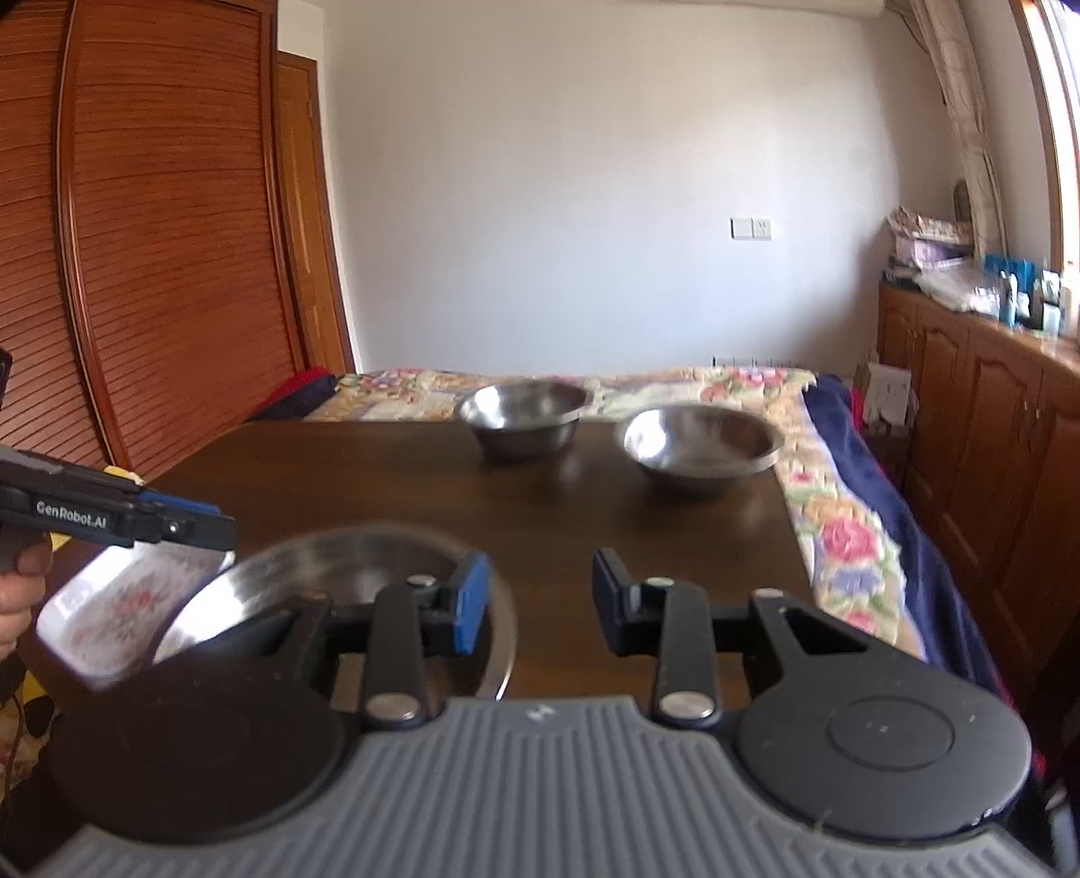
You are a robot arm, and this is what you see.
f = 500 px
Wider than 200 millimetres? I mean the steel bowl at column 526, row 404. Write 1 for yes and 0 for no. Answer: 0
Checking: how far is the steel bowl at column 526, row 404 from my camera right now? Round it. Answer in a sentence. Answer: The camera sees the steel bowl at column 526, row 404 at a depth of 47 centimetres.
